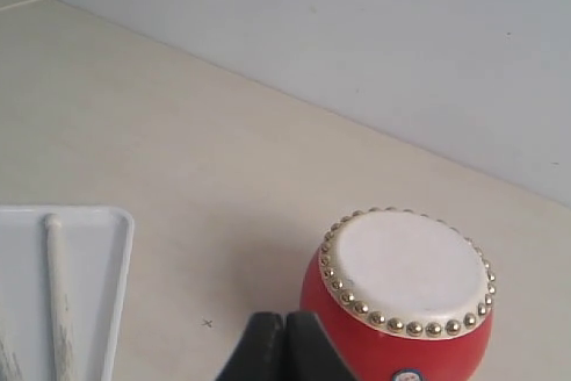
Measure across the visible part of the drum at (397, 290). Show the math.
Physical size ~ 13.9 cm
Opposite edges: (338, 222), (471, 375)
Size in the image = sqrt((471 - 338)**2 + (375 - 222)**2) = 203 px
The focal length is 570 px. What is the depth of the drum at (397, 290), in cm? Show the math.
Distance = focal length * physical size / size in the image = 570 * 13.9 / 203 = 39.0 cm
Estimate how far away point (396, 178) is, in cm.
66.1
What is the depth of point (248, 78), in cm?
83.0
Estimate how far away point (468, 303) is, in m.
0.37
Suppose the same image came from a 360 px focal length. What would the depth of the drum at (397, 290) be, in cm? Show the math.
Distance = focal length * physical size / size in the image = 360 * 13.9 / 203 = 24.7 cm
